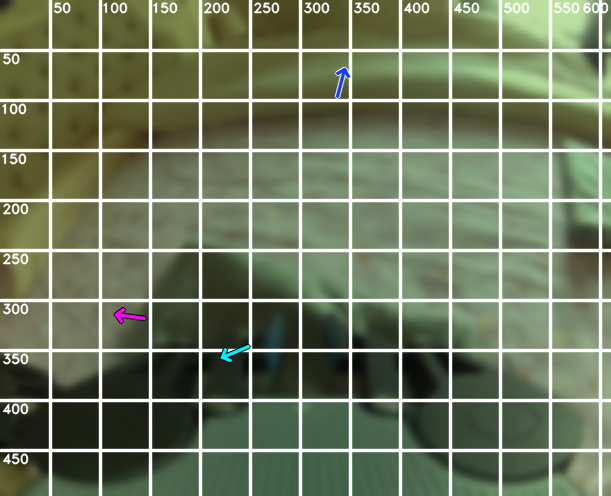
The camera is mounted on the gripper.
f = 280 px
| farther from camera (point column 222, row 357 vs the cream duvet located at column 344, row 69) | the cream duvet located at column 344, row 69 |
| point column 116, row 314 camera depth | 308mm |
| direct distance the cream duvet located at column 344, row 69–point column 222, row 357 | 644mm |
